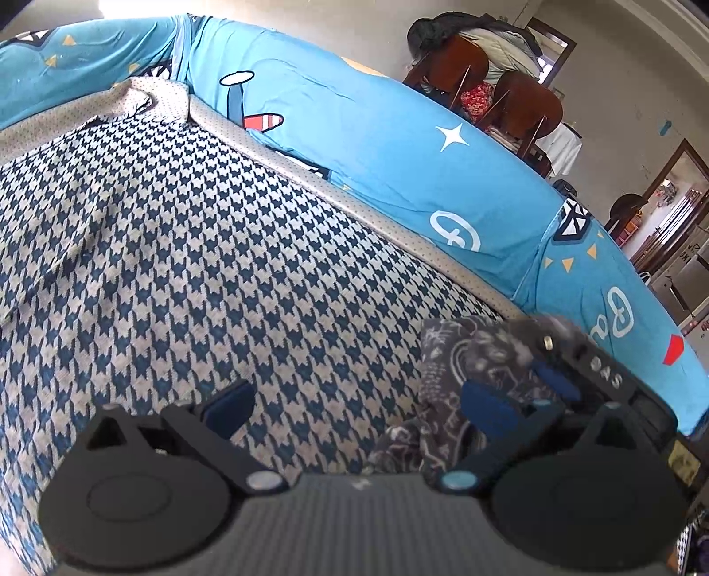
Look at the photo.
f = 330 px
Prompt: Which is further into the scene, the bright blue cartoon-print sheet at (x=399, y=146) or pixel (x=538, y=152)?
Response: pixel (x=538, y=152)

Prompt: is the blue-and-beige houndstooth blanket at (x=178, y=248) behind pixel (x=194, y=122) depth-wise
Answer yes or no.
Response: no

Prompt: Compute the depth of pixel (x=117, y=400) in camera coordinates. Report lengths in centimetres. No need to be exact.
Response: about 18 centimetres

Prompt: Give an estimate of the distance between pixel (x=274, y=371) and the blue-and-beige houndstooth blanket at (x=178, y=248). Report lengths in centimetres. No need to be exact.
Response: about 15 centimetres

